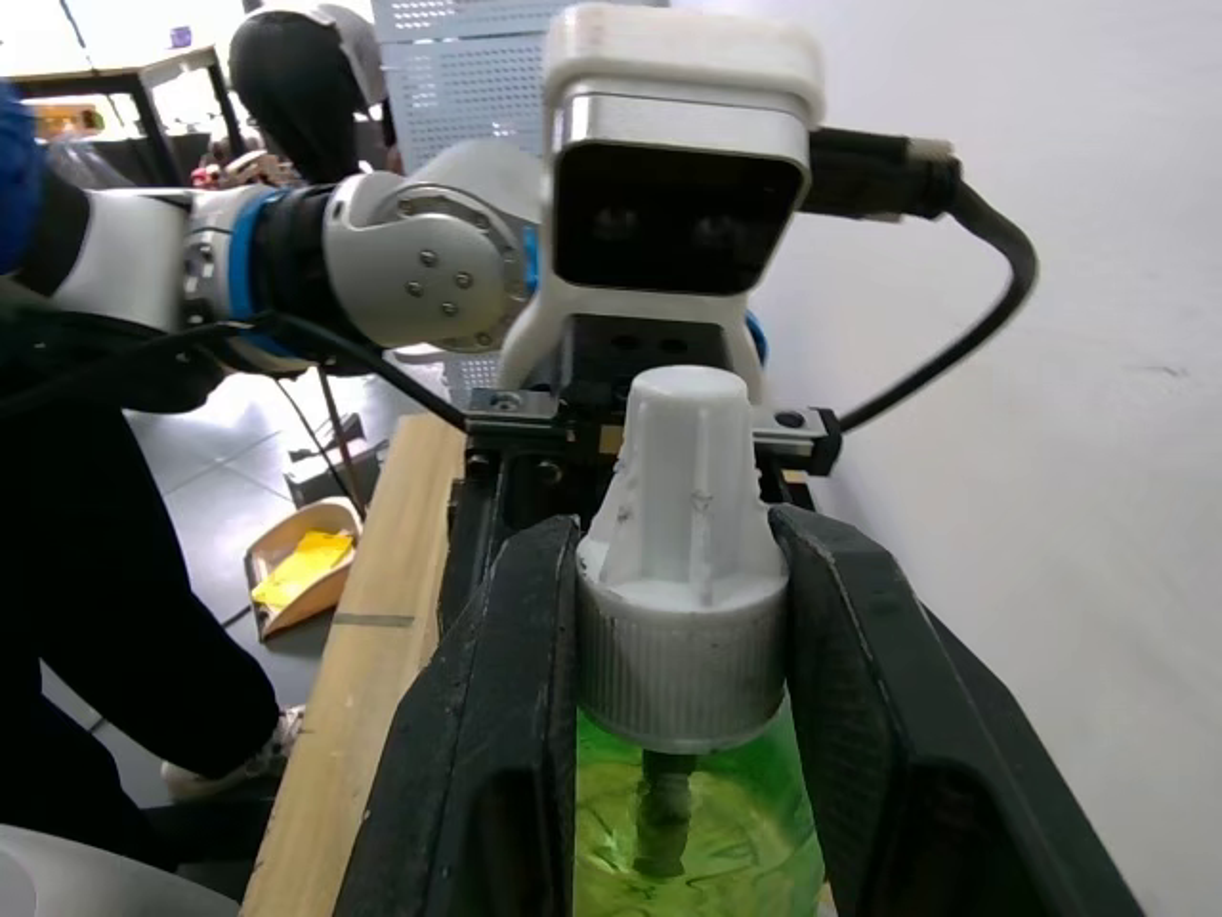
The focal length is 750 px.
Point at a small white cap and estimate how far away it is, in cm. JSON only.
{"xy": [680, 619], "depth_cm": 8.2}
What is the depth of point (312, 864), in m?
0.32
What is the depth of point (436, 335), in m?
0.25
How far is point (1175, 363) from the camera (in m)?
0.22
